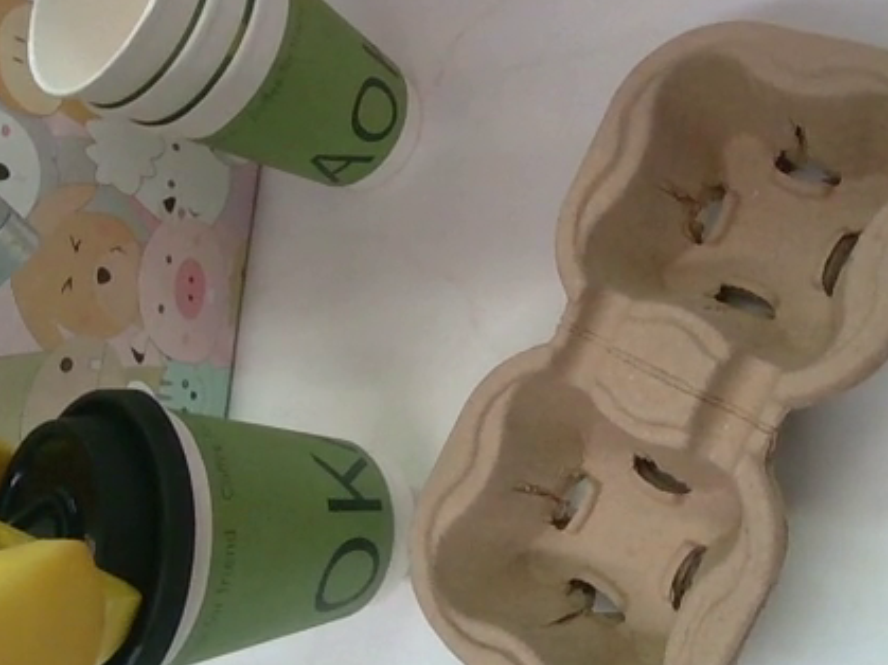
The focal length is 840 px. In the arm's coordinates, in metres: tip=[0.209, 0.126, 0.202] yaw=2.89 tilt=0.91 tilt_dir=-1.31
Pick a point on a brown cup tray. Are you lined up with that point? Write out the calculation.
Brown cup tray: pixel (694, 394)
Where the gripper would land if lowered straight down: (847, 553)
Error right in the image ≈ -0.026 m
Error up in the image ≈ 0.043 m
Image right, in the arm's axes = (cos(yaw), sin(yaw)) = (cos(2.89), sin(2.89)) = (-0.969, 0.249)
Image up, in the arm's axes = (-sin(yaw), cos(yaw)) = (-0.249, -0.969)
Move = error right × image right + error up × image up = -0.026 × (-0.969, 0.249) + 0.043 × (-0.249, -0.969) = (0.014, -0.048) m
Goal = tip + move = (0.209, 0.126) + (0.014, -0.048) = (0.223, 0.078) m
Distance to move = √(0.014² + (-0.048)²) = 0.050 m
Lined up (within 0.02 m)? 0.050 ≥ 0.02, so no
